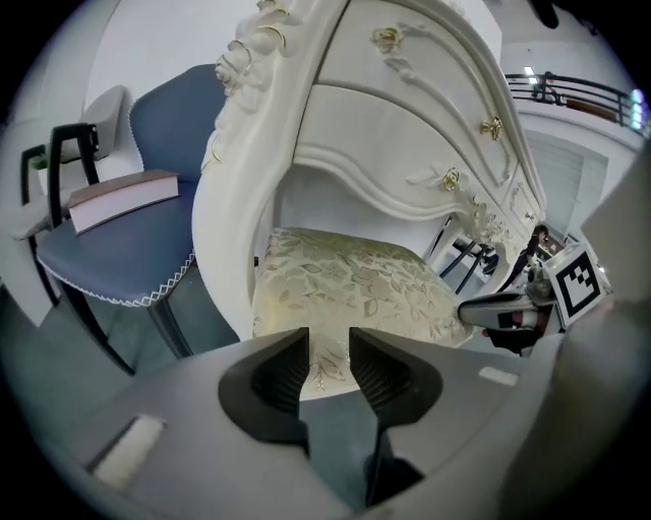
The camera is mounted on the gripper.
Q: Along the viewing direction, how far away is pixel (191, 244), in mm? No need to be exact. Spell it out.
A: One hundred fifty-six millimetres
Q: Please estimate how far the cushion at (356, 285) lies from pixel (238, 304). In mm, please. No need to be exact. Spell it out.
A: One hundred fifty-two millimetres
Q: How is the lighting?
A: The scene is brightly and fairly evenly lit.
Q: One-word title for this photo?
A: Furniture
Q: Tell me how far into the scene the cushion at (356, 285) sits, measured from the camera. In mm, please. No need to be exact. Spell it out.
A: One hundred thirty-eight millimetres
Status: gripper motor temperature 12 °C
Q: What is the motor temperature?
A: The gripper motor temperature is 12 °C.
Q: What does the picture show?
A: A black two-fingered gripper faces an ornate white piece of furniture with drawers and a floral seat, with a blue chair holding a book-like object to the left.
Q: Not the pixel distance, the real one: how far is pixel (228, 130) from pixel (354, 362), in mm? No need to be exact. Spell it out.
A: One hundred ninety-two millimetres
